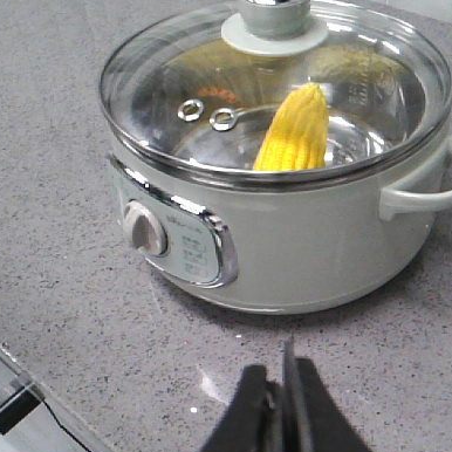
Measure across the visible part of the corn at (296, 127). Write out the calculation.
True span ≈ 4.3 cm
Edge pixels: (270, 125), (326, 130)
Span in pixels = sqrt((326 - 270)^2 + (130 - 125)^2) = 56 px
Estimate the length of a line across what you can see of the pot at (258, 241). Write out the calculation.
True span ≈ 23.8 cm
Edge pixels: (119, 214), (451, 81)
Span in pixels = sqrt((451 - 119)^2 + (214 - 81)^2) = 358 px
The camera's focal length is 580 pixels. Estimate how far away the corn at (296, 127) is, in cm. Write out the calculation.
Distance from the camera = focal length * true span / span in pixels = 580 * 4.3 / 56 = 44.5 cm
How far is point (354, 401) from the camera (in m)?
0.38
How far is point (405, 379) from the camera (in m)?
0.39
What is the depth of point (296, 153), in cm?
41.0
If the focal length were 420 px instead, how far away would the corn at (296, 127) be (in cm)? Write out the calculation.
Distance from the camera = focal length * true span / span in pixels = 420 * 4.3 / 56 = 32.2 cm
